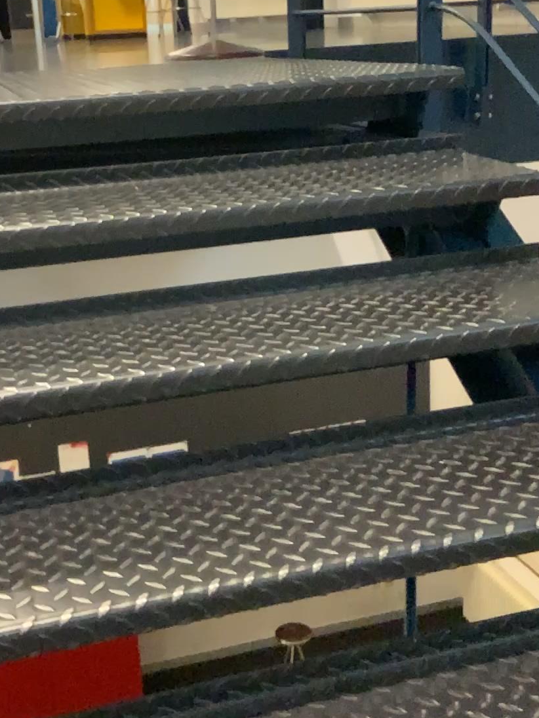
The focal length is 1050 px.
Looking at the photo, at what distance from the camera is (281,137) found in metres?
2.13

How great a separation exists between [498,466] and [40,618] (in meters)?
0.68

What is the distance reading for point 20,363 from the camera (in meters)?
1.51

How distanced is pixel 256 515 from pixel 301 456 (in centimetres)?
17

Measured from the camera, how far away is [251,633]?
4.39ft

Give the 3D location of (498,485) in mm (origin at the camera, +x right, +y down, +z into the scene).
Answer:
(312, 173, 1470)

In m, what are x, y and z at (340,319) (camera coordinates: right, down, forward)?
(0.11, -0.06, 1.65)

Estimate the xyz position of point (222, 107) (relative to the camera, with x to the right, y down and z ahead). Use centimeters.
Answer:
(-9, -49, 202)

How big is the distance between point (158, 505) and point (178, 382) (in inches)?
6.8

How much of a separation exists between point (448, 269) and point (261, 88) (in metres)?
0.54

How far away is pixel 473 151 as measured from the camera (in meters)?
2.43

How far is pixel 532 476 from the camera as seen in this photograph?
4.92ft

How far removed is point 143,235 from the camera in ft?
5.78

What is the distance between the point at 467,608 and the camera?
1.48m

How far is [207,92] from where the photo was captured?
2.03 m

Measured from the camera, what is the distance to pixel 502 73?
337cm
